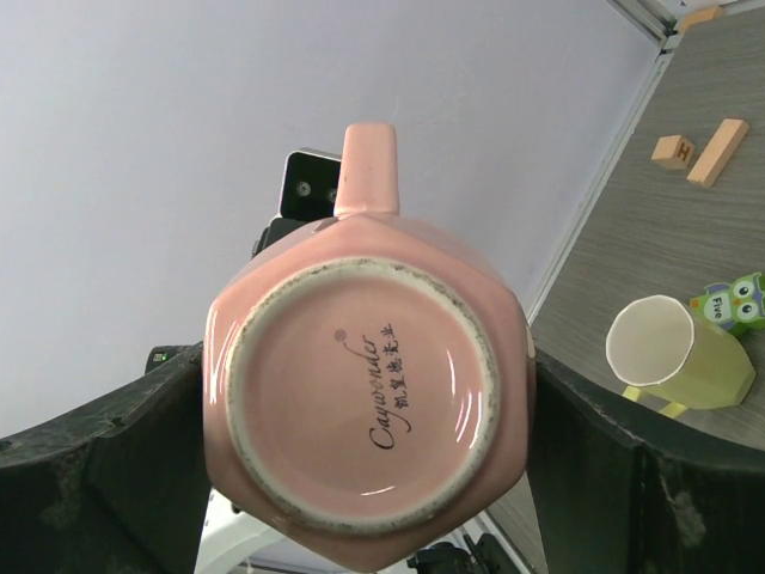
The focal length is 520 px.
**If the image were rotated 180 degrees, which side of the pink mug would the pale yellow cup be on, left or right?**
left

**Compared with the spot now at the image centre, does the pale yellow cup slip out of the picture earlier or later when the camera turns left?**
earlier

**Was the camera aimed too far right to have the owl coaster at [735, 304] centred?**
no

